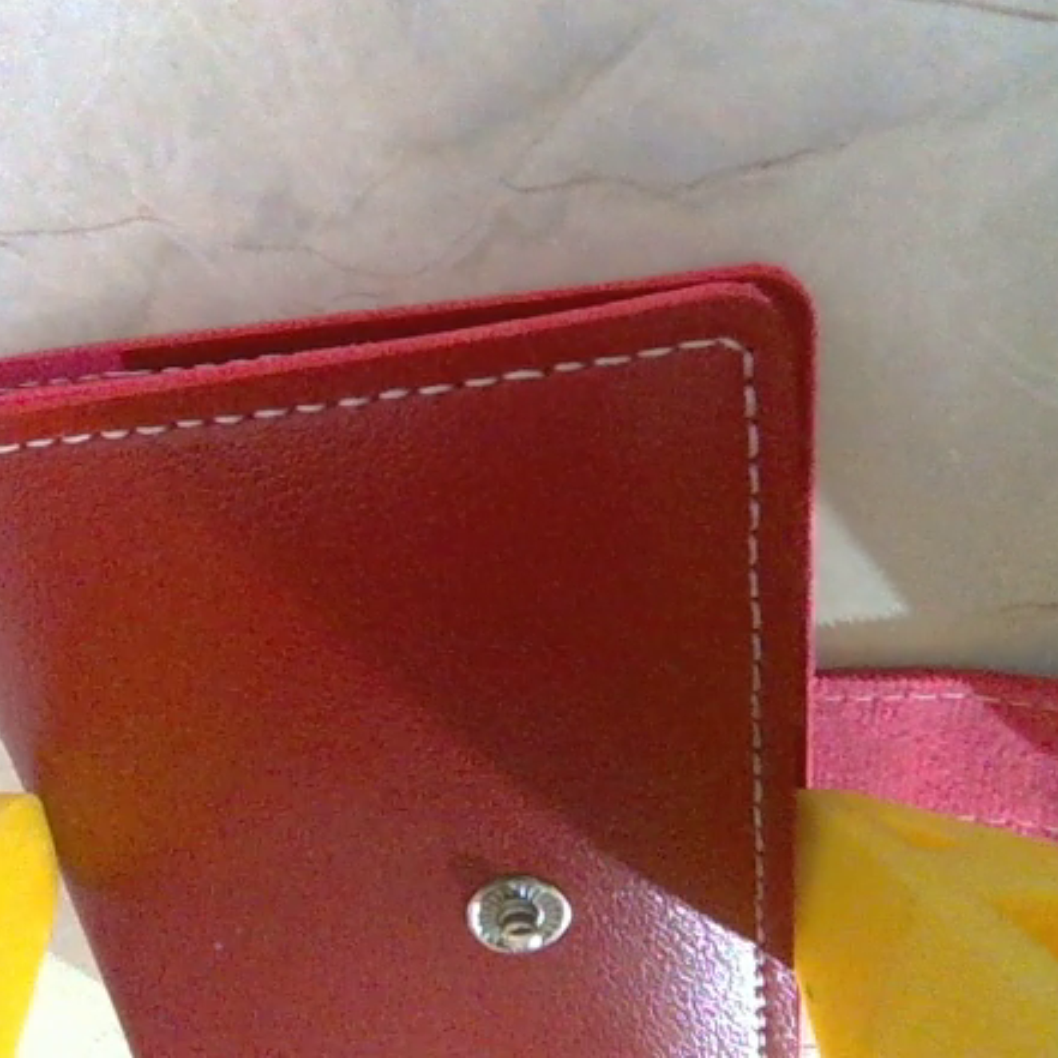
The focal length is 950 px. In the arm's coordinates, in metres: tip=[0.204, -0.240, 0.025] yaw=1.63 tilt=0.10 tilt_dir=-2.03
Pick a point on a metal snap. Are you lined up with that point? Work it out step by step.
Metal snap: pixel (521, 912)
Going straight down, the gripper lands at: (411, 841)
Offset right in the image ~ 0.010 m
Offset up in the image ~ -0.002 m
Image right, in the arm's axes = (cos(yaw), sin(yaw)) = (cos(1.63), sin(1.63)) = (-0.059, 0.998)
Image up, in the arm's axes = (-sin(yaw), cos(yaw)) = (-0.998, -0.059)
Move = offset right * image right + offset up * image up = 0.010 * (-0.059, 0.998) + (-0.002) * (-0.998, -0.059) = (0.001, 0.010) m
Target = tip + move = (0.204, -0.240) + (0.001, 0.010) = (0.205, -0.230) m
Distance to move = sqrt(0.001**2 + 0.010**2) = 0.010 m
Lined up (within 0.02 m)? 0.010 < 0.02, so yes
